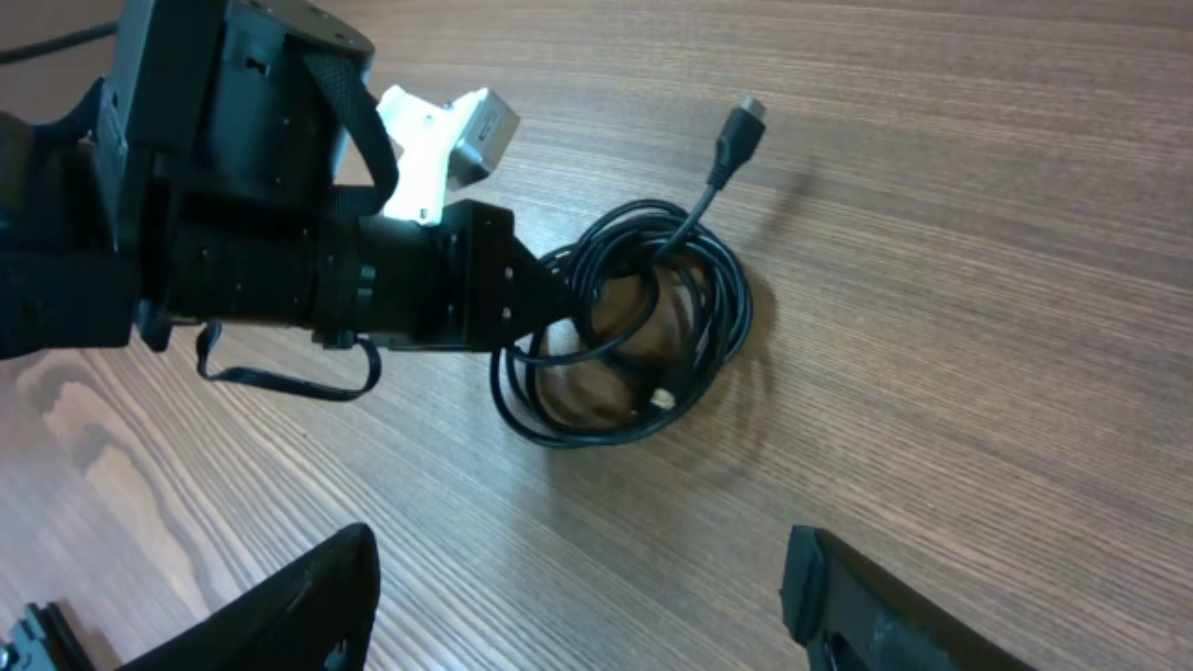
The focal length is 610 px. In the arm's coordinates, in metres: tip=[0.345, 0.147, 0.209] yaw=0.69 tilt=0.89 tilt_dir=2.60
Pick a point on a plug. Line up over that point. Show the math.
Plug: pixel (742, 129)
Going straight down, the gripper lands at: (771, 574)
Error right in the image ≈ 0.014 m, after correcting for the viewing angle (in raw pixels, the point is left of the landing spot)
Error up in the image ≈ 0.214 m
Image right, in the arm's axes = (cos(yaw), sin(yaw)) = (cos(0.69), sin(0.69)) = (0.771, 0.637)
Image up, in the arm's axes = (-sin(yaw), cos(yaw)) = (-0.637, 0.771)
Move = error right × image right + error up × image up = 0.014 × (0.771, 0.637) + 0.214 × (-0.637, 0.771) = (-0.126, 0.174) m
New position = tip + move = (0.345, 0.147) + (-0.126, 0.174) = (0.219, 0.321) m
Length of the move = √((-0.126)² + 0.174²) = 0.215 m
Lined up before moving (within 0.02 m)? 0.215 ≥ 0.02, so no
